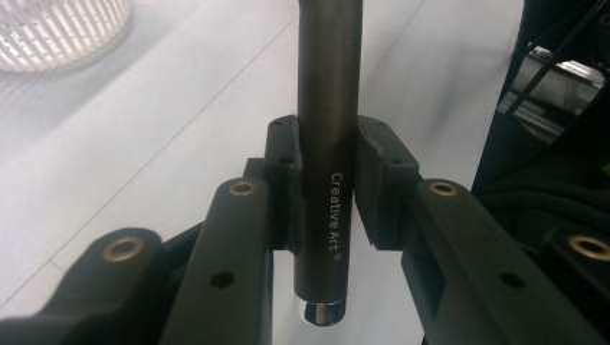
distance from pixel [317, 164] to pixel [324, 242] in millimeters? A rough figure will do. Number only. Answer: 24
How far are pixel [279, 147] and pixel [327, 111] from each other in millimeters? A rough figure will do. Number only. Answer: 17
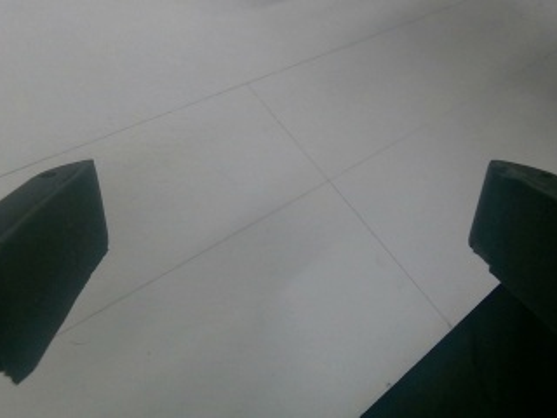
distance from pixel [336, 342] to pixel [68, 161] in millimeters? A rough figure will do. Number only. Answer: 177
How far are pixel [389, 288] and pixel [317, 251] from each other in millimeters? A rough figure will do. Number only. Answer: 44
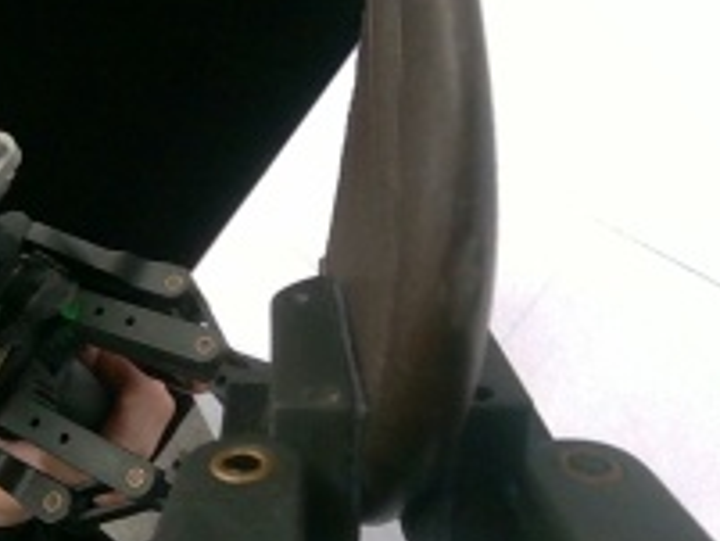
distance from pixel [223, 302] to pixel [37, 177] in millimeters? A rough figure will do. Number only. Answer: 654
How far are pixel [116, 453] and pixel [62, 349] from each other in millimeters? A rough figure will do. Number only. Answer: 43
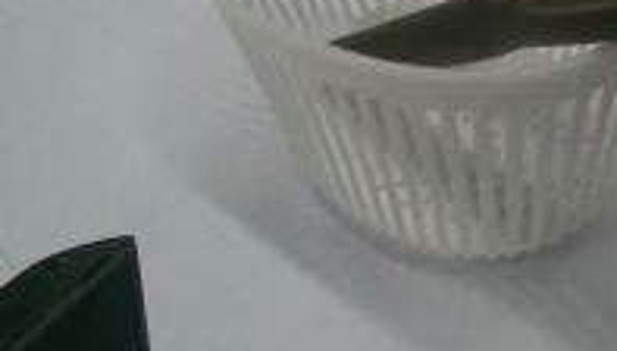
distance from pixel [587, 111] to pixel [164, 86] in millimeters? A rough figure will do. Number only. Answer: 192
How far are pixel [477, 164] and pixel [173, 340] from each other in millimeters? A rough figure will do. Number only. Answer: 121
